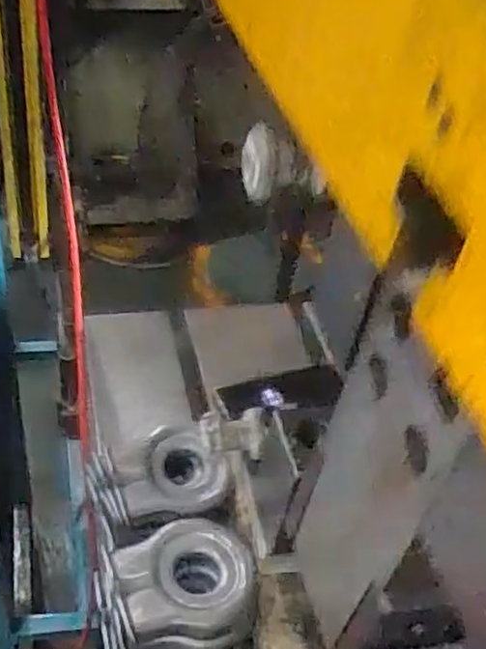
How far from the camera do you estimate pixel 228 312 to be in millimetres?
923

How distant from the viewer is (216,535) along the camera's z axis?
1.929ft

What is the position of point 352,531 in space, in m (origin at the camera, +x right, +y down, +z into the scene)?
(0.096, 0.187, 0.633)

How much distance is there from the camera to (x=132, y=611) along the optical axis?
1.748 feet

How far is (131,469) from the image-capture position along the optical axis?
2.114 feet

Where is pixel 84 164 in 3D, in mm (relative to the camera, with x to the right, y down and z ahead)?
(-618, -616, 2649)

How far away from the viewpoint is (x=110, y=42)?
2296mm

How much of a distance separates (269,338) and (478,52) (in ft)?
2.284

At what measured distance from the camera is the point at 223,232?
290.5 centimetres

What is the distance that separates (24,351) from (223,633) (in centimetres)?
96.8

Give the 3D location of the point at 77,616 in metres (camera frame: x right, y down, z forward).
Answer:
(-0.254, 0.449, 1.019)

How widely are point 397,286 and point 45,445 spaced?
173.4 centimetres

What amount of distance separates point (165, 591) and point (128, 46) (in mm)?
2089

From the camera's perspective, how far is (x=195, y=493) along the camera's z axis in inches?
25.27

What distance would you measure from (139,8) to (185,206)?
0.805m

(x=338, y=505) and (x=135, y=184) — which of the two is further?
(x=135, y=184)

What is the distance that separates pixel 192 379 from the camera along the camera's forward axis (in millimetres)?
791

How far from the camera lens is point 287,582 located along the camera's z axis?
0.617 metres

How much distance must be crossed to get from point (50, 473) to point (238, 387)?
1.205m
